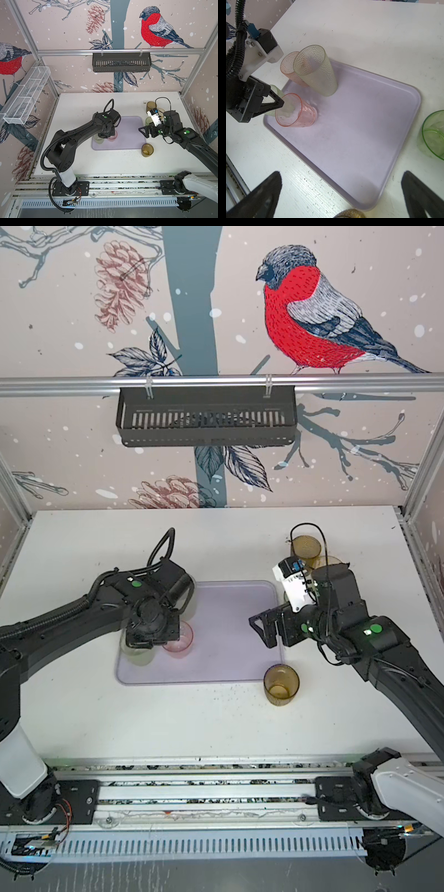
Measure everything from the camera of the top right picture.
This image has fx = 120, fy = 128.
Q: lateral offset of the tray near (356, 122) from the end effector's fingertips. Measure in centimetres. Right: 3.9 centimetres.
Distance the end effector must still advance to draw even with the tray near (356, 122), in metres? 0.191 metres.
